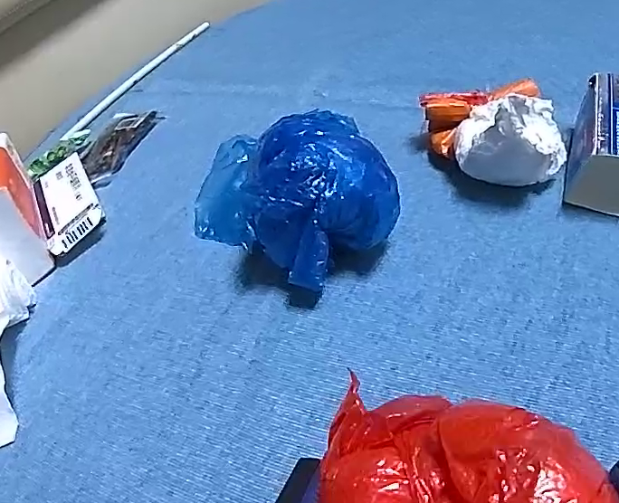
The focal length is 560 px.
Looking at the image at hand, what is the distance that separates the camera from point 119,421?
0.788ft

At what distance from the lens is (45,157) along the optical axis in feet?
1.586

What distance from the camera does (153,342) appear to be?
0.271 metres

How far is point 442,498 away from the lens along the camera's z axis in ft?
0.305

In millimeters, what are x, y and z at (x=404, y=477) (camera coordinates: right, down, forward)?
(17, 43, 99)

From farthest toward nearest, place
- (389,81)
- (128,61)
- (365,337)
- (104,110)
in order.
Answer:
(128,61) > (104,110) > (389,81) > (365,337)

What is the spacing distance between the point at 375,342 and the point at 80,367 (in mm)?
160

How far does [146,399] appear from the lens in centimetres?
24.5

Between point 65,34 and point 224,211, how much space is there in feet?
1.433

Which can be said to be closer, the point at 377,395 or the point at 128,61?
the point at 377,395

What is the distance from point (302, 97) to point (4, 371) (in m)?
0.289

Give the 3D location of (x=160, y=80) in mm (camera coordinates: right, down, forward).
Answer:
(-167, -183, 568)

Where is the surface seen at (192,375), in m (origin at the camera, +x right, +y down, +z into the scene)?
(-0.055, 0.054, 0.246)

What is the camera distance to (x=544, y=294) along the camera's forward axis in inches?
8.65

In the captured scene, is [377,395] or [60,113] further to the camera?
[60,113]

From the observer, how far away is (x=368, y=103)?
390 millimetres

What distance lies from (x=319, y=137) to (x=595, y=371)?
15.2cm

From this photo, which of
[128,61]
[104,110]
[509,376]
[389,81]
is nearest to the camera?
[509,376]

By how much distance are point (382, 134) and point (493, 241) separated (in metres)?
0.129

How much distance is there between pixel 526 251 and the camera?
241mm

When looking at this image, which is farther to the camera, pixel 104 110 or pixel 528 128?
pixel 104 110

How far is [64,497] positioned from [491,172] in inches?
10.10

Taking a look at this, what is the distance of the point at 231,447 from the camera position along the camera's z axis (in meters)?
0.211
